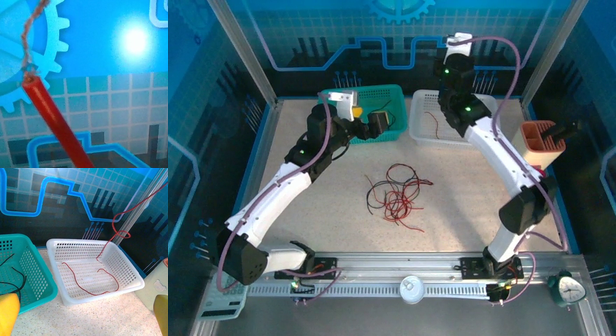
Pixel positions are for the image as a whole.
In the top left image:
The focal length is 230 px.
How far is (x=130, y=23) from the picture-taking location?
0.359 meters

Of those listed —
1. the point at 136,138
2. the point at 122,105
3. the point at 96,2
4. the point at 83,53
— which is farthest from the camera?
the point at 136,138

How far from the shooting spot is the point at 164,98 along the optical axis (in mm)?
408

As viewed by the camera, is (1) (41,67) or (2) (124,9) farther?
(1) (41,67)

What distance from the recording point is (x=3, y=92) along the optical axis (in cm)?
38.6

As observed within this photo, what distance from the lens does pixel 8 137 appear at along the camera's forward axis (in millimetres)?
414

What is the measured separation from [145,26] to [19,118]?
0.852 feet

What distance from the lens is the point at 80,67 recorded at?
0.379m

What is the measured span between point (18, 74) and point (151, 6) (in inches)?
9.19

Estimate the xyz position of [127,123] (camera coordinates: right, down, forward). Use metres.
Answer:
(0.082, 0.074, 0.422)

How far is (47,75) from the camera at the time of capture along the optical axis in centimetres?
38.1

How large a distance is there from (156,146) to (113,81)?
169mm

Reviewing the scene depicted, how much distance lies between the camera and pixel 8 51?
0.364 meters

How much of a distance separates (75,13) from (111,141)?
24.1 centimetres

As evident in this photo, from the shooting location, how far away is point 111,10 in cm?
35.1

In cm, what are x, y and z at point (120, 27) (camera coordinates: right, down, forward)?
(5.8, -8.8, 36.0)

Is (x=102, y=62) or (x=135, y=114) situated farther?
(x=135, y=114)
